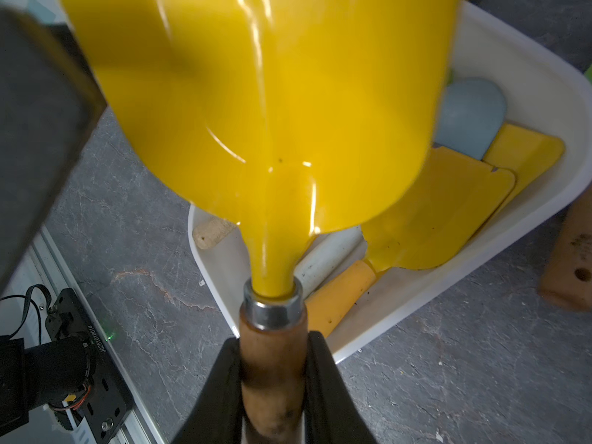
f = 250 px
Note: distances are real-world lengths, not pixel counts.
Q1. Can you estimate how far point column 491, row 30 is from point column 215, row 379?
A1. 22 centimeters

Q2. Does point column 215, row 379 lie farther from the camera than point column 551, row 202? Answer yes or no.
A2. no

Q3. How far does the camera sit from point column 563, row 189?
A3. 14 centimeters

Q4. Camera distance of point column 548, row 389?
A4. 18 centimeters

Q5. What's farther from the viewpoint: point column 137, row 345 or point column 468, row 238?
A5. point column 137, row 345

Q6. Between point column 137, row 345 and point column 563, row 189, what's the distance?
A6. 40 centimeters

